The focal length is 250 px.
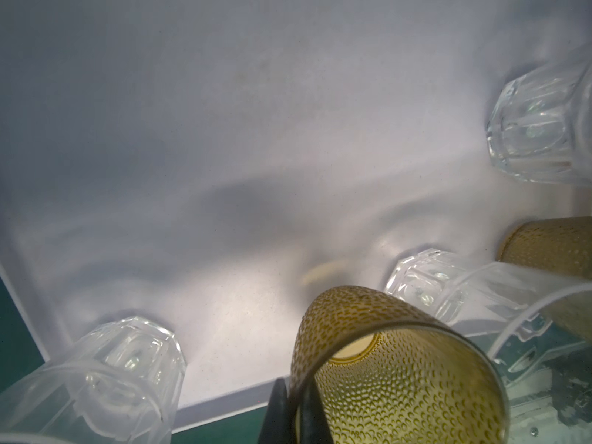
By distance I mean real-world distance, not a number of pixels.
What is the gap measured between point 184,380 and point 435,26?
0.26 m

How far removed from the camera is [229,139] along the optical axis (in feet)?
0.48

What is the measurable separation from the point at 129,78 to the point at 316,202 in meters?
0.12

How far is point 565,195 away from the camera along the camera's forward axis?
0.19 meters

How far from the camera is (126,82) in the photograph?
134mm

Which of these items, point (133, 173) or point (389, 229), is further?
point (389, 229)

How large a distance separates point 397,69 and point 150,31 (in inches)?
5.29

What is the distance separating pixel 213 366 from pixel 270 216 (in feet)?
0.35

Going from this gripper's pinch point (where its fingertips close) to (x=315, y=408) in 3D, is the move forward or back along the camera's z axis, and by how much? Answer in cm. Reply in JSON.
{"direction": "back", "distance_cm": 1.7}

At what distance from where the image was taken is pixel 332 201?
159 millimetres

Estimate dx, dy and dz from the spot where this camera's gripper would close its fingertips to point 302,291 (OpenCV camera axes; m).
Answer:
(0.008, -0.014, 0.077)

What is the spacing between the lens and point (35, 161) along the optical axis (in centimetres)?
13.2

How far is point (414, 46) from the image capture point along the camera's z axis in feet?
0.50

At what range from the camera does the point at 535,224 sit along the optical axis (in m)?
0.18

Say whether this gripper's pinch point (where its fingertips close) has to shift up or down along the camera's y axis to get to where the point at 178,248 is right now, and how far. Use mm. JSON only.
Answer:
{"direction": "up", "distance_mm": 43}

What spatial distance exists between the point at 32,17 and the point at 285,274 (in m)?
0.18

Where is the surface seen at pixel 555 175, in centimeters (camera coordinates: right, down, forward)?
(14.4, -2.4, 14.4)

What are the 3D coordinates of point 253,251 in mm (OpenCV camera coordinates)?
(-27, 18, 157)

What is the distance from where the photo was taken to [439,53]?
156mm

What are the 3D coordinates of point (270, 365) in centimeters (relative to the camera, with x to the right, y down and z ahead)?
(-1.9, 9.8, 17.3)

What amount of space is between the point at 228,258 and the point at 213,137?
0.221 feet

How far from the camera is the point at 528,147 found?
15.0 centimetres

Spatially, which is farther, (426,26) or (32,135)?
(426,26)

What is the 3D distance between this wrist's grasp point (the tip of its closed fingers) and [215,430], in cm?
13.4
